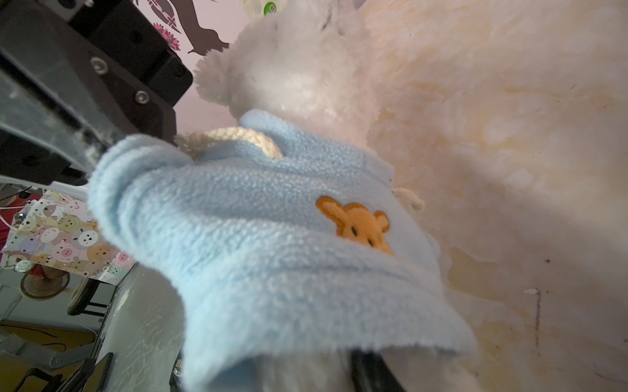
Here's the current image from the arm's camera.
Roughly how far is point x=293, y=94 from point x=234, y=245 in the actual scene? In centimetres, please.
About 8.3 cm
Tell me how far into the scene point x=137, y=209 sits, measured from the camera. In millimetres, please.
About 67 mm
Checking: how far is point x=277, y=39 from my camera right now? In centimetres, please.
About 11.7 cm
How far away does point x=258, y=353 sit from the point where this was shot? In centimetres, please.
About 5.0 cm
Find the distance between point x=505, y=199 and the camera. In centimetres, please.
About 17.1 cm
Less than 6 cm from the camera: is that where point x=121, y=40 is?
No
